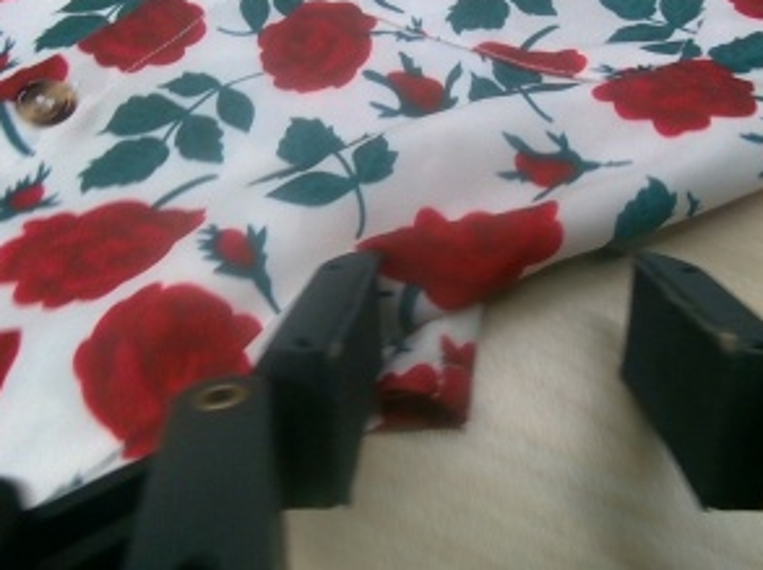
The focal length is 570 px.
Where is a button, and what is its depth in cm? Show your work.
Pixel: (45, 102)
Edge pixels: (16, 104), (76, 104)
Size in the image = 76 − 16 = 60 px
Real size ≈ 1.5 cm
Depth = focal length × real size ÷ size in the image = 570 × 1.5 ÷ 60 = 14.2 cm
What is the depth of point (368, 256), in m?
0.10
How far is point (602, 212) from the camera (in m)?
0.12
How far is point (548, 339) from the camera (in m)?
0.11
